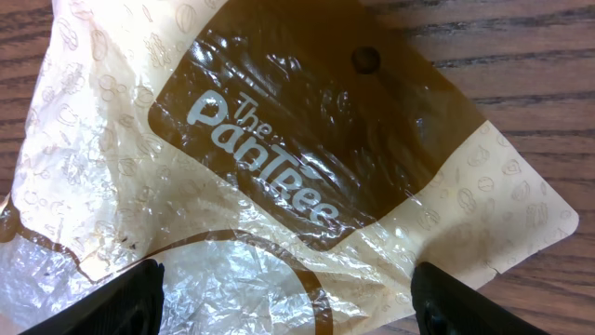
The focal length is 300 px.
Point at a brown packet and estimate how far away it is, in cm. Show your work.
Pixel: (346, 170)
Opposite edges: (103, 113), (575, 226)
Size in pixels = √((575 - 103)² + (226 - 113)²) = 485 px
Actual size ≈ 14.7 cm
Distance from the camera = focal length × actual size / size in pixels = 300 × 14.7 / 485 = 9.1 cm
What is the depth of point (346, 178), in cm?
9.1
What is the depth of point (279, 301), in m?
0.104
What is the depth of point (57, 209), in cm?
10.4
